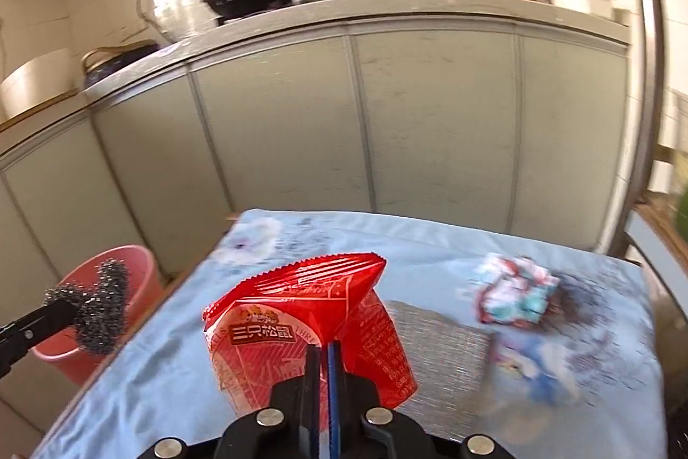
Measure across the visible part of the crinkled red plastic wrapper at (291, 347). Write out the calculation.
Real size ~ 7.7 cm
Opposite edges: (214, 367), (392, 323)
Apparent size = sqrt((392 - 214)**2 + (367 - 323)**2) = 183 px
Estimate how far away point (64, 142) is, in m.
0.66
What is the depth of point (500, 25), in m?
0.50
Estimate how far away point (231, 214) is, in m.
0.93
